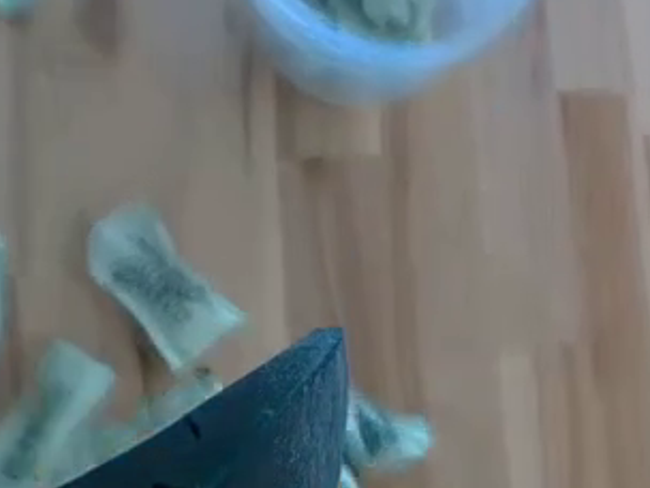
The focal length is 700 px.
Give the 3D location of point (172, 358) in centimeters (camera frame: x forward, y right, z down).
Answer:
(26.7, -5.3, 4.2)

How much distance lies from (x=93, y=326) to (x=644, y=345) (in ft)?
0.760

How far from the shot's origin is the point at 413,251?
0.293 m

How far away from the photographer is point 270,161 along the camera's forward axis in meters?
0.290

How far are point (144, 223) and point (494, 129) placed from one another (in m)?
0.153

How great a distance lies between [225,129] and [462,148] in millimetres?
101

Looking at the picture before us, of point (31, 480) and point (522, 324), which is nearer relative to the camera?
point (31, 480)

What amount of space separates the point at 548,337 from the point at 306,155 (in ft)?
0.428

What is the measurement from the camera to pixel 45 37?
286 mm

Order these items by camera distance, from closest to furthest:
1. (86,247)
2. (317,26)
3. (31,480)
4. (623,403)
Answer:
(317,26)
(31,480)
(86,247)
(623,403)

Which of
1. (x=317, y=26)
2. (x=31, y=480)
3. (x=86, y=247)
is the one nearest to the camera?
(x=317, y=26)

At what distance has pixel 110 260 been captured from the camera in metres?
0.271

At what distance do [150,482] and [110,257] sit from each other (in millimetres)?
214

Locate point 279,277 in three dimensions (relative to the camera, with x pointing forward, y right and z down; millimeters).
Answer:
(283, -16, 13)

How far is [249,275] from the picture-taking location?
281 millimetres

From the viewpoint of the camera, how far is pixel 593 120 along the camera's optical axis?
0.316 meters

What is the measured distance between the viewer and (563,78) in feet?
1.043

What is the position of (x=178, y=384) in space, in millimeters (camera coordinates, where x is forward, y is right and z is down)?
(270, -52, 52)

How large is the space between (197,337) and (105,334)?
0.032 metres

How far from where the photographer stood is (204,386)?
270 millimetres

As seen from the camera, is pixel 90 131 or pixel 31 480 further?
pixel 90 131

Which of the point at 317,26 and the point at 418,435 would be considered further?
the point at 418,435

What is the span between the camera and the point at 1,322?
0.874 ft
